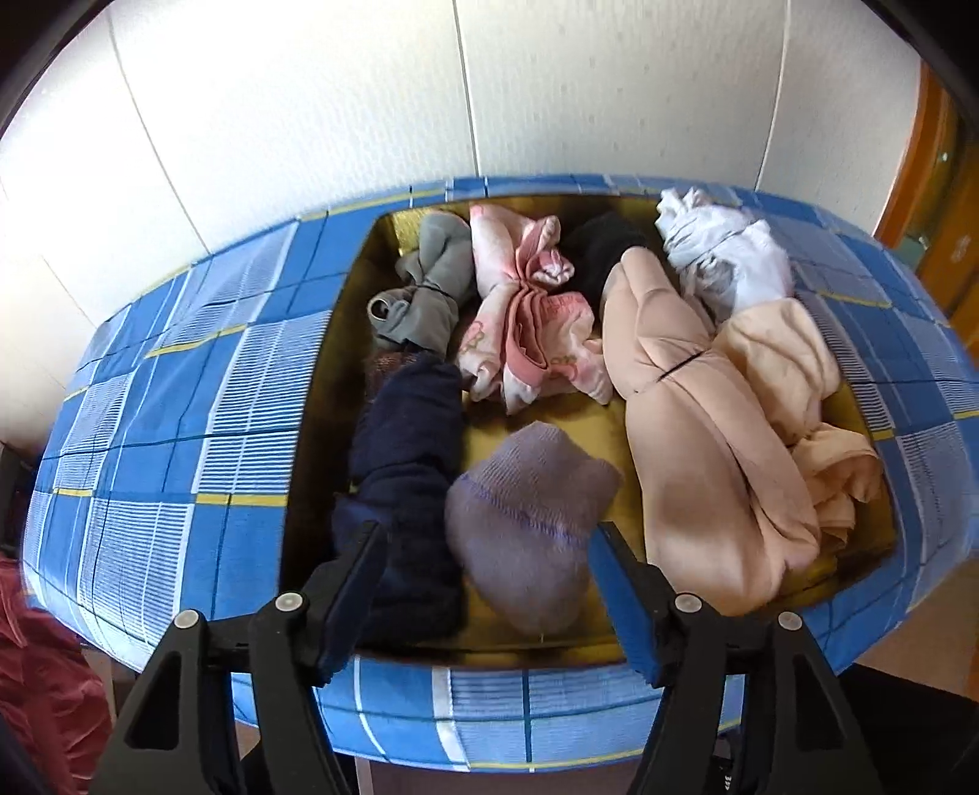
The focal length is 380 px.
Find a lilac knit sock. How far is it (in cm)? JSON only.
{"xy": [525, 520], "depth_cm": 13.6}
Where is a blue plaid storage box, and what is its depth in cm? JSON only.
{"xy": [183, 441], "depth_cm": 22.3}
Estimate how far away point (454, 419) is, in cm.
17.7
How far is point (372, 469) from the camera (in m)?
0.155
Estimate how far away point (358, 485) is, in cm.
15.6
